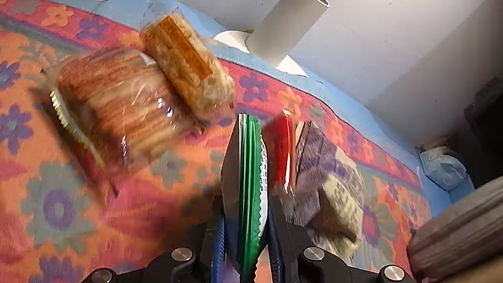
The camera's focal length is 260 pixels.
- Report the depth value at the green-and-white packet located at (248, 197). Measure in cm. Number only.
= 9.8
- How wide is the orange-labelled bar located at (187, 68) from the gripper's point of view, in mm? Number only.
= 33
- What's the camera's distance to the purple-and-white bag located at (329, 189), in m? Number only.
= 0.161
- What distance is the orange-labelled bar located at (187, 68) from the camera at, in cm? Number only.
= 15.6
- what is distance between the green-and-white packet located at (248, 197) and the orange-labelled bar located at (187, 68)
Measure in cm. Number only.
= 9.5
